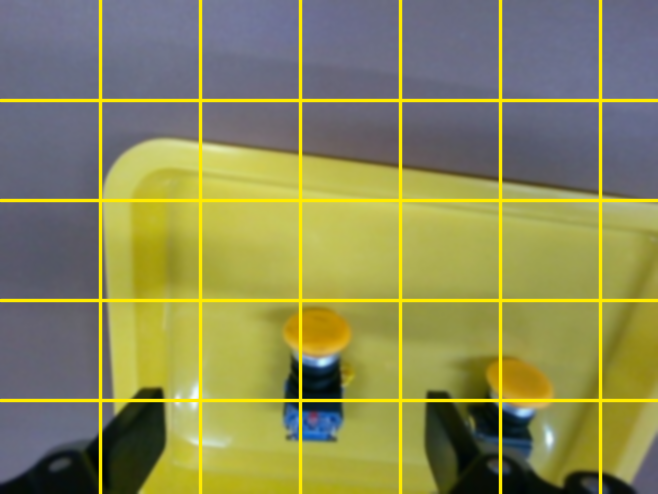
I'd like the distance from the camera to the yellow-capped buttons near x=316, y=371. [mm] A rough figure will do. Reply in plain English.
By my estimate, the yellow-capped buttons near x=316, y=371 are 256 millimetres from the camera.
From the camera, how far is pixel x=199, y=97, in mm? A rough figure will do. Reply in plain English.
Measured from the camera, pixel x=199, y=97 is 230 millimetres away.
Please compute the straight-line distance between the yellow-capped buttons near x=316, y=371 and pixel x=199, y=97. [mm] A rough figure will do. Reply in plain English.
The yellow-capped buttons near x=316, y=371 and pixel x=199, y=97 sit about 162 millimetres from each other.
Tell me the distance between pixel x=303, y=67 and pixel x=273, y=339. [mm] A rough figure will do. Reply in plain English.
Measured in 3D, the distance from pixel x=303, y=67 to pixel x=273, y=339 is 163 millimetres.
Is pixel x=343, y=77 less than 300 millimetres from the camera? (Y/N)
Y
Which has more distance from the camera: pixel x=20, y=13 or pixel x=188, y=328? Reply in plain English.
Of pixel x=188, y=328 and pixel x=20, y=13, the camera is farther from pixel x=188, y=328.
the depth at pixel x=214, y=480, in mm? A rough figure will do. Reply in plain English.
Pixel x=214, y=480 sits 321 millimetres from the camera.
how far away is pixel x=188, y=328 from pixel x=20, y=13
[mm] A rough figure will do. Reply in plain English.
From pixel x=20, y=13 to pixel x=188, y=328 it is 189 millimetres.
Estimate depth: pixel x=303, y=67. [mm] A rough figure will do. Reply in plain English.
Seen from the camera, pixel x=303, y=67 lies at a depth of 224 millimetres.
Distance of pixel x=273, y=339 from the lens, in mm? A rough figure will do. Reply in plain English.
Pixel x=273, y=339 sits 285 millimetres from the camera.
